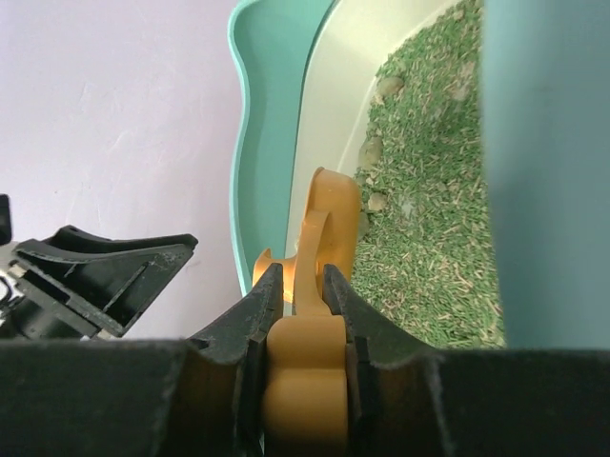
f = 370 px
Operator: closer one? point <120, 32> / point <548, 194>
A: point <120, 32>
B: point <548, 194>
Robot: B
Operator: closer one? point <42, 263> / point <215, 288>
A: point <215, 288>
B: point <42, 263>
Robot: B
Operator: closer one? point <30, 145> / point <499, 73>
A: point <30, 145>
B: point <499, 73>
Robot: B
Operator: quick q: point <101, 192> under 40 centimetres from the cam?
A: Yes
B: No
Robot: B
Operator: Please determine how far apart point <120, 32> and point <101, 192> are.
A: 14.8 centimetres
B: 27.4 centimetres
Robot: B
